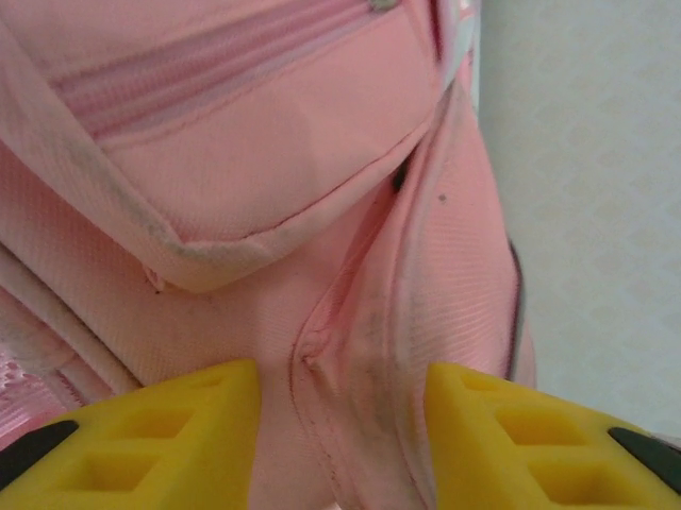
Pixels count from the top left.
Operator: ok so the spot at pixel (196, 438) and the spot at pixel (576, 199), which one is further away from the camera in this shot
Robot: spot at pixel (576, 199)
Operator: What's the length of the vector from the spot at pixel (614, 108) to the spot at pixel (576, 199), in cm? Just the number.
Robot: 11.8
Operator: Please identify which of the spot at pixel (544, 135) and the spot at pixel (189, 305) is nearest the camera.
Robot: spot at pixel (189, 305)
Operator: Please report the distance between the lens and the spot at pixel (675, 308). [cm] Just the number.
Robot: 49.3
Operator: How far does the spot at pixel (613, 347) lie from the point of view of this shot, in cm? Just the number.
Robot: 53.3
